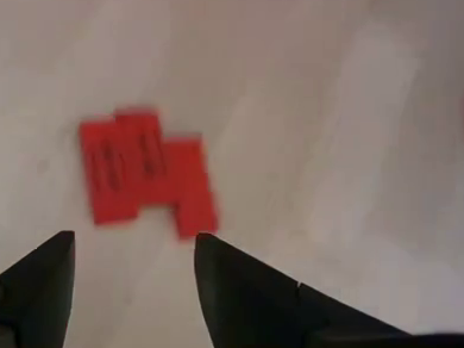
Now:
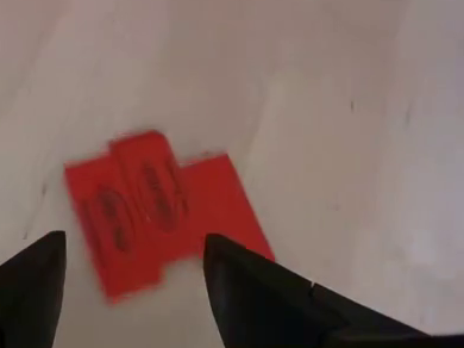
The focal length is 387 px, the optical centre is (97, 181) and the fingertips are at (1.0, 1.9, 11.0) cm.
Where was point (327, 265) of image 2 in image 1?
[255, 232]
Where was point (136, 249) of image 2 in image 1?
[123, 191]
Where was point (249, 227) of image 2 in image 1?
[205, 196]
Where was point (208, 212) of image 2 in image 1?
[178, 180]
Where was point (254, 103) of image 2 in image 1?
[227, 105]
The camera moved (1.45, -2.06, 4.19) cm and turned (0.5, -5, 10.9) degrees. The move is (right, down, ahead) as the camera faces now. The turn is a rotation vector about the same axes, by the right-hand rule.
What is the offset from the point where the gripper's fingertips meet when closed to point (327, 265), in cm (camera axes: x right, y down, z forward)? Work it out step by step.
Match in image 1: (255, 232)
Lens distortion: small
With the camera's turn undone = (255, 232) rotated by (-0.5, 5, -10.9) degrees = (303, 202)
Shift in y = 202 − 265 = -63 px
Pixels from centre = 202 − 181 = 21 px
Depth = (focal length × move down − pixels from centre × move ahead) ÷ shift = (387 × (-2.06) − 21 × 4.19) ÷ (-63) = (-797.22 − 87.99) ÷ (-63) = -885.21 ÷ (-63) = 14.1 cm
Right of the camera = (x − centre x) × depth ÷ focal length = (327 − 97) × 14.1 ÷ 387 = 8.4 cm
Down from the camera = (y − centre y) × depth ÷ focal length = (265 − 181) × 14.1 ÷ 387 = 3.1 cm
From the fingertips = (right, down, depth) − fingertips = (8.4, 3.1, 14.1) − (1.0, 1.9, 11.0) = (7.4, 1.2, 3.1) cm
Between the fingers? no
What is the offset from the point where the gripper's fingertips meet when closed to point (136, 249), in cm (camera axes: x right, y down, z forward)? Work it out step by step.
Match in image 1: (123, 191)
Lens distortion: small
With the camera's turn undone = (123, 191) rotated by (-0.5, 5, -10.9) degrees = (159, 186)
Shift in y = 186 − 249 = -63 px
Pixels from centre = 186 − 181 = 5 px
Depth = (focal length × move down − pixels from centre × move ahead) ÷ shift = (387 × (-2.06) − 5 × 4.19) ÷ (-63) = (-797.22 − 20.95) ÷ (-63) = -818.17 ÷ (-63) = 13.0 cm
Right of the camera = (x − centre x) × depth ÷ focal length = (136 − 97) × 13.0 ÷ 387 = 1.3 cm
Down from the camera = (y − centre y) × depth ÷ focal length = (249 − 181) × 13.0 ÷ 387 = 2.3 cm
From the fingertips = (right, down, depth) − fingertips = (1.3, 2.3, 13.0) − (1.0, 1.9, 11.0) = (0.3, 0.4, 2.0) cm
Between the fingers? no
